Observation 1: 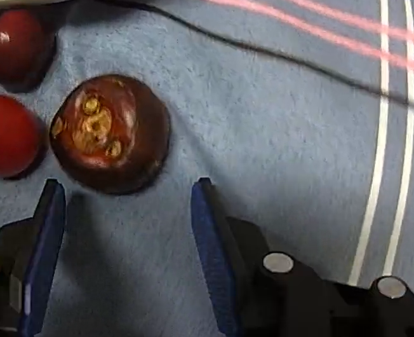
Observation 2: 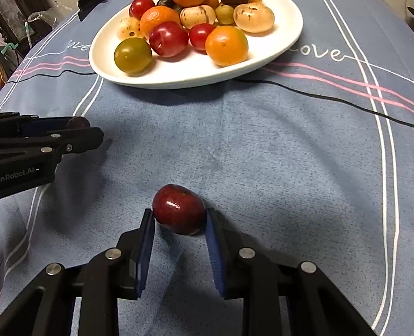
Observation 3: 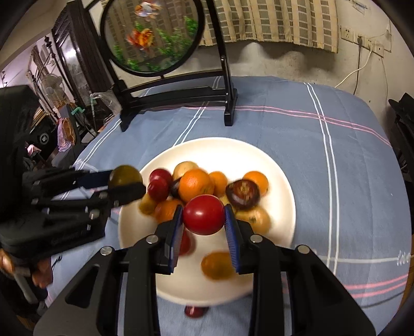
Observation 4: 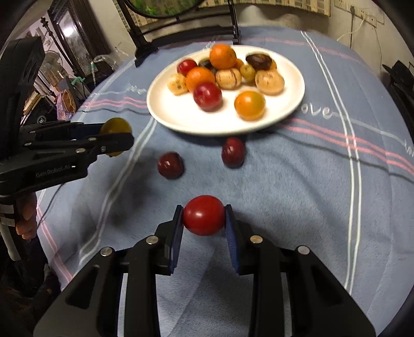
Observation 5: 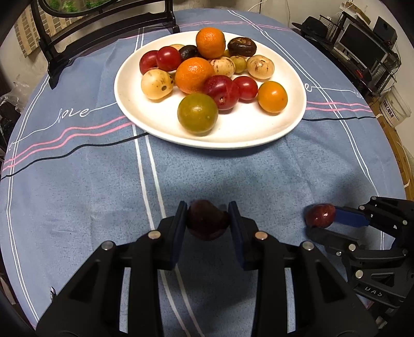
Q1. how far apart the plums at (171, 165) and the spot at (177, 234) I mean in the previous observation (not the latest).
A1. about 9.8 centimeters

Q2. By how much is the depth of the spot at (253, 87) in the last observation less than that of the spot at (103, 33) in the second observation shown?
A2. 4.8 centimeters

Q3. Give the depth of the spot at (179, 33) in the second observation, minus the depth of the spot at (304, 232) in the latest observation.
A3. 3.7 centimeters

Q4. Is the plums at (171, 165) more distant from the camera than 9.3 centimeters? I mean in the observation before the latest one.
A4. yes

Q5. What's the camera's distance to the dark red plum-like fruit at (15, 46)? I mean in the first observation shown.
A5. about 12.8 centimeters

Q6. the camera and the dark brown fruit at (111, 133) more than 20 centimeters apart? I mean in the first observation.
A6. no

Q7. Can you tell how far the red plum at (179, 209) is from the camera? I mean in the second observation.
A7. about 10.9 centimeters

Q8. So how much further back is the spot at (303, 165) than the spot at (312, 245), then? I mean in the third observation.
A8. about 7.1 centimeters

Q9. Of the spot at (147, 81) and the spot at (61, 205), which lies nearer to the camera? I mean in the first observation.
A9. the spot at (61, 205)

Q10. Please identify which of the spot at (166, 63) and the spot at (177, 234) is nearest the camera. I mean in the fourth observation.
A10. the spot at (177, 234)

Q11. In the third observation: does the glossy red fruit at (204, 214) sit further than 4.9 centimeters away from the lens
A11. yes

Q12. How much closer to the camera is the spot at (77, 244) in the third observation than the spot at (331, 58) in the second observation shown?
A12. 10.2 centimeters

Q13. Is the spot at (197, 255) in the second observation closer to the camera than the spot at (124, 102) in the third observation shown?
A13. yes

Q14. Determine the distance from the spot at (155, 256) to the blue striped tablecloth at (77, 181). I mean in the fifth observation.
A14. about 14.1 centimeters

